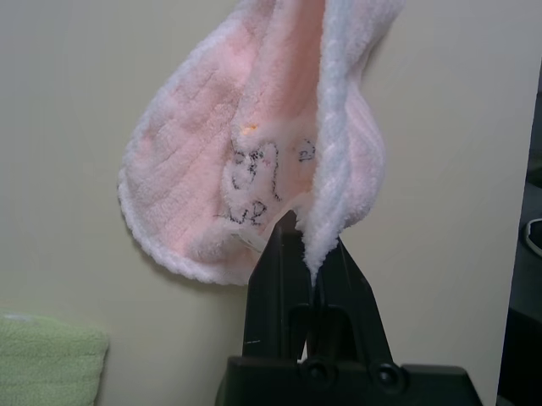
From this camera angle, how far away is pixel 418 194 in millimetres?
203

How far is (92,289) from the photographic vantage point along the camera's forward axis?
194 mm

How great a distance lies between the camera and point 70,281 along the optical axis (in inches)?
7.61

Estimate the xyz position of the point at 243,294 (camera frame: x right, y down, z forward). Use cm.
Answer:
(-1.6, 5.4, 19.9)

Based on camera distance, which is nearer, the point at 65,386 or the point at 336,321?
the point at 336,321

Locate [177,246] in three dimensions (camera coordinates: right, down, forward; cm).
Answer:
(-5.4, 2.4, 19.2)

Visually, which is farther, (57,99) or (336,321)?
(57,99)

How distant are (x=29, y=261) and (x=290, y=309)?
183 mm

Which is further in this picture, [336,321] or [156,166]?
[156,166]

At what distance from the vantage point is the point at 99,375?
0.619ft

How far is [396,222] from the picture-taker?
203mm

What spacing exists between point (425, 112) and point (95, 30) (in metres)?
0.20

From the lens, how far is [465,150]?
0.666 ft

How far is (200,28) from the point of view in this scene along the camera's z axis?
18.9 centimetres

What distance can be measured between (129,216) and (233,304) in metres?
0.08

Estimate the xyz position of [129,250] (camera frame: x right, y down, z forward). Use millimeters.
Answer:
(-83, 27, 194)

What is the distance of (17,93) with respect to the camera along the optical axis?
0.19 m

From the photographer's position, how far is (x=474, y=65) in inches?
7.92

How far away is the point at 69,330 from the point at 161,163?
107 millimetres

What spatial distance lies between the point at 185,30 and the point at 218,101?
4.7cm
